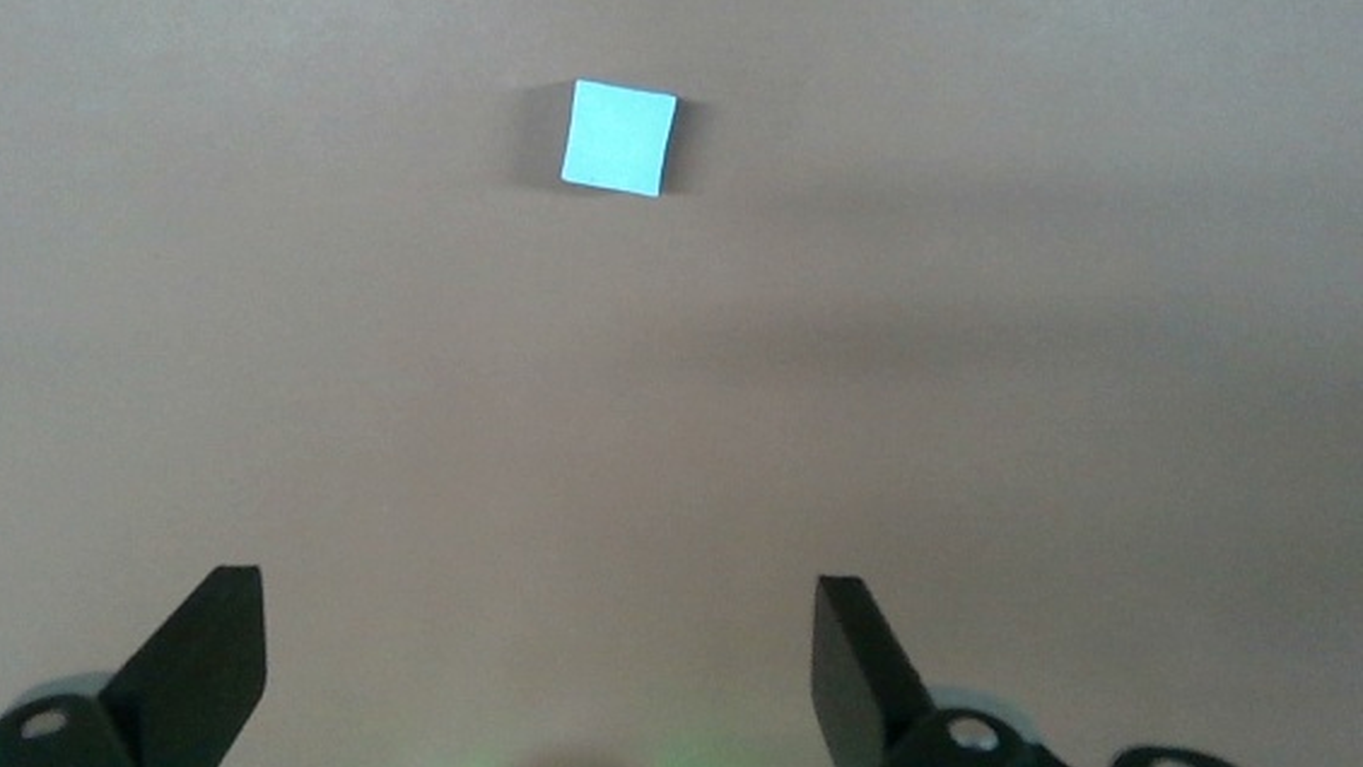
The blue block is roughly 58 mm across.
